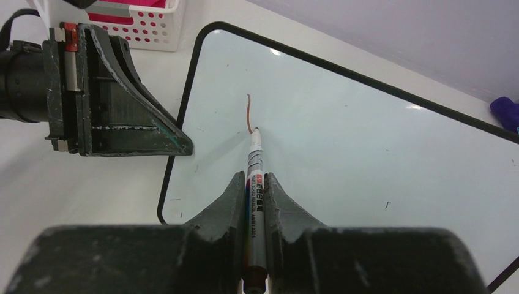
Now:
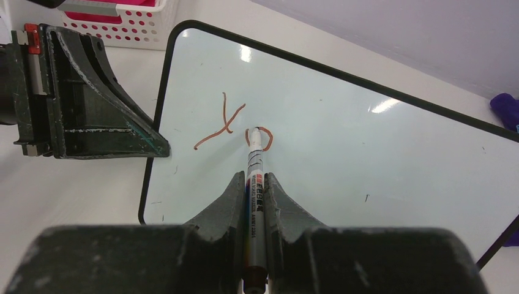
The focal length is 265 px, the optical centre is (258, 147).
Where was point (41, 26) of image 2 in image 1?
[78, 25]
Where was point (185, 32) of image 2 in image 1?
[212, 33]
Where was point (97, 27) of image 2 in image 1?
[107, 27]
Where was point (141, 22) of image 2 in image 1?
[152, 24]
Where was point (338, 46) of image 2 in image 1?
[343, 50]
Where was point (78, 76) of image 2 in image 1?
[107, 73]
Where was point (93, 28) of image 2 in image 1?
[105, 29]
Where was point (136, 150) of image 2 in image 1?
[160, 148]
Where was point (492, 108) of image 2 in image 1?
[492, 111]
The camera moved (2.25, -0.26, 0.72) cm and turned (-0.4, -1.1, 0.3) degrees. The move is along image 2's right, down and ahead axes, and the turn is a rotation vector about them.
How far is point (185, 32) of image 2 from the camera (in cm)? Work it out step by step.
In image 1: (212, 33)
Lens distortion: small
Without the rotation = (212, 33) rotated by (0.4, 1.1, -0.3) degrees = (216, 31)
Shift in x = 216 - 185 = 31 px
Pixels from centre = 216 - 258 = -42 px
Depth = (focal length × move right - pixels from centre × move ahead) / shift = (265 × 2.25 - (-42) × 0.72) / 31 = (596.25 - (-30.24)) / 31 = 626.49 / 31 = 20.2 cm
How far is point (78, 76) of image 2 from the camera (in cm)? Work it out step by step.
In image 1: (107, 73)
Lens distortion: small
Without the rotation = (107, 73) rotated by (0.4, 1.1, -0.3) degrees = (113, 73)
Shift in x = 113 - 78 = 35 px
Pixels from centre = 113 - 258 = -145 px
Depth = (focal length × move right - pixels from centre × move ahead) / shift = (265 × 2.25 - (-145) × 0.72) / 35 = (596.25 - (-104.4)) / 35 = 700.65 / 35 = 20.0 cm
